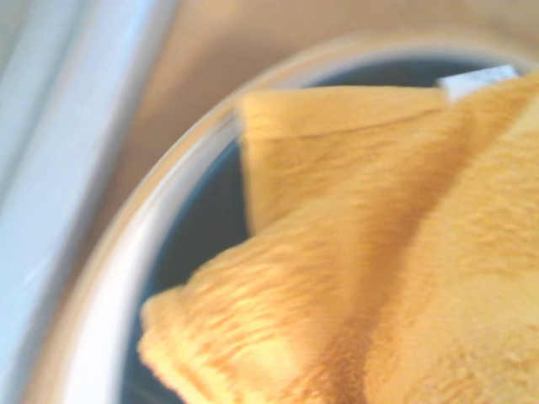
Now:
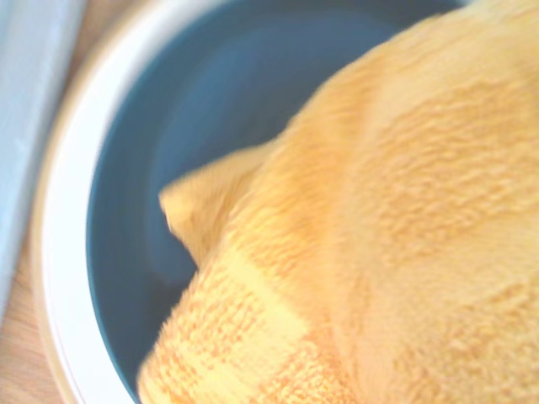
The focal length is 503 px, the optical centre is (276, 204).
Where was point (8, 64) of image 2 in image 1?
[40, 136]
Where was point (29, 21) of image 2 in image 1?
[71, 84]
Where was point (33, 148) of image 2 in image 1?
[62, 249]
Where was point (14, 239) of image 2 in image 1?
[26, 364]
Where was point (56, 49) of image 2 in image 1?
[103, 123]
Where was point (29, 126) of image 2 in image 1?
[60, 220]
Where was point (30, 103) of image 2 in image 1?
[65, 190]
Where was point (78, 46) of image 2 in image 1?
[128, 120]
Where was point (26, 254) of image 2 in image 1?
[39, 383]
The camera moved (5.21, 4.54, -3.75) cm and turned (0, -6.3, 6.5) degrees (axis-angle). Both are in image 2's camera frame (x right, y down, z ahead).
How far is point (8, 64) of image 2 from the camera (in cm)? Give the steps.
In image 1: (40, 136)
Lens distortion: small
Corrected for the turn = (40, 136) rotated by (0, 6.3, -6.5) degrees = (99, 162)
Disparity in y = 162 − 64 = 98 px
Pixels from centre = 162 − 204 = -42 px
Depth = (focal length × move down − pixels from centre × move ahead) / disparity = (503 × 4.54 − (-42) × (-3.75)) / 98 = (2283.62 − 157.5) / 98 = 2126.12 / 98 = 21.7 cm
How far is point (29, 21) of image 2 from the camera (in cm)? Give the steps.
In image 1: (71, 84)
Lens distortion: small
Corrected for the turn = (71, 84) rotated by (0, 6.3, -6.5) degrees = (121, 109)
Disparity in x = 121 − 29 = 92 px
Pixels from centre = 121 − 276 = -155 px
Depth = (focal length × move right − pixels from centre × move ahead) / disparity = (503 × 5.21 − (-155) × (-3.75)) / 92 = (2620.63 − 581.25) / 92 = 2039.38 / 92 = 22.2 cm
